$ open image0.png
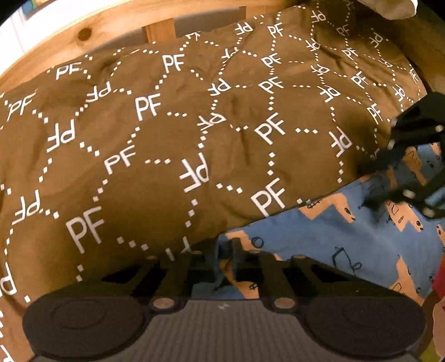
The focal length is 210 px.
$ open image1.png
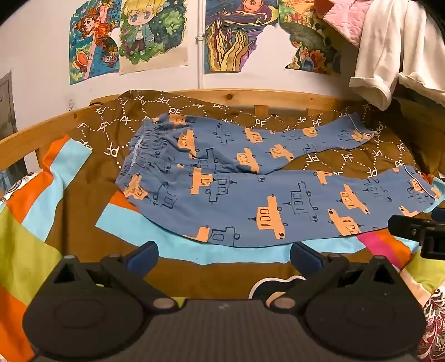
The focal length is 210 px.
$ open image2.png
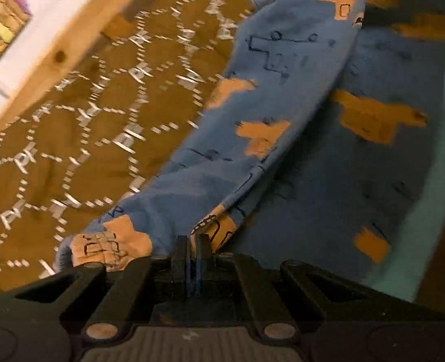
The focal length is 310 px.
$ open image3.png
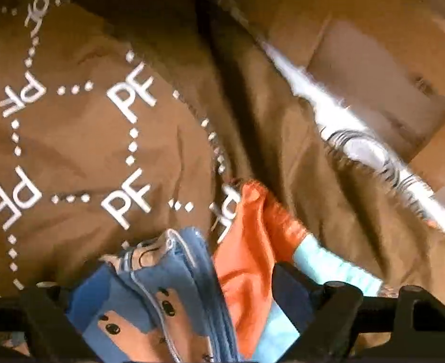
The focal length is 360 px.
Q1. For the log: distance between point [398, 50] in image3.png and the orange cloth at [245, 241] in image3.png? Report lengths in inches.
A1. Looks like 8.7 inches.

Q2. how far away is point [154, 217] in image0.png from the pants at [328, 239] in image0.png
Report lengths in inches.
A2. It comes to 5.9 inches.

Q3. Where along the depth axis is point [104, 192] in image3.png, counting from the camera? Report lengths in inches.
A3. The camera is 8.7 inches from point [104, 192] in image3.png.

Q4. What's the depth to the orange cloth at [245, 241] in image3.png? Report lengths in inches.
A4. Its depth is about 9.2 inches.

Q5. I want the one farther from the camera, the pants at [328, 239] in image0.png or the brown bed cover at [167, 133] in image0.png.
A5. That would be the brown bed cover.

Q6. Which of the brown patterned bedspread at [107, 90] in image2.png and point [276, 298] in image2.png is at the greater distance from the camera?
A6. The brown patterned bedspread at [107, 90] in image2.png is further away.

